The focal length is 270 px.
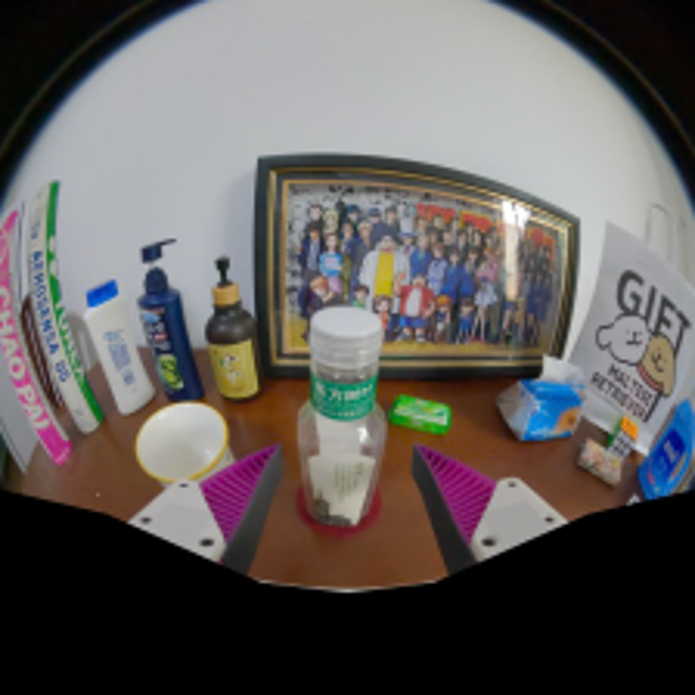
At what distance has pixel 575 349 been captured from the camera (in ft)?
1.193

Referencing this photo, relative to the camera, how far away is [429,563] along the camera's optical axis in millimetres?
184

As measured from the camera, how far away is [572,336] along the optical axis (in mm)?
499

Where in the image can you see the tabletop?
[476,451]

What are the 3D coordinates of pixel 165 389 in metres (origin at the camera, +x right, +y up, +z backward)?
(-0.277, -0.066, -0.337)

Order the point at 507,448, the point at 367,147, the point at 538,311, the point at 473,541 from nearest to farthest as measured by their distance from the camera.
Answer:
the point at 473,541 → the point at 507,448 → the point at 367,147 → the point at 538,311

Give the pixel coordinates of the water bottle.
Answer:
(342, 420)

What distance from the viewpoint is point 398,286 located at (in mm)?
396

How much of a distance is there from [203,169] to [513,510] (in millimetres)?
552

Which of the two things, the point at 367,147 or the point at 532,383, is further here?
the point at 367,147

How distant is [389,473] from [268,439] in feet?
0.509

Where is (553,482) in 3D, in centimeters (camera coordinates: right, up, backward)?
(27.5, -18.4, -24.5)

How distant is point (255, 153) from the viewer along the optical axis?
1.116 feet

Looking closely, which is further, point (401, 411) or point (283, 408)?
point (283, 408)

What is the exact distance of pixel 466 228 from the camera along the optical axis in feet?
1.217

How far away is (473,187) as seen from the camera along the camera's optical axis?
337 mm

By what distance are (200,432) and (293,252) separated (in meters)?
0.272

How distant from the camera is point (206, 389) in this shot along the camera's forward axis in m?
0.392
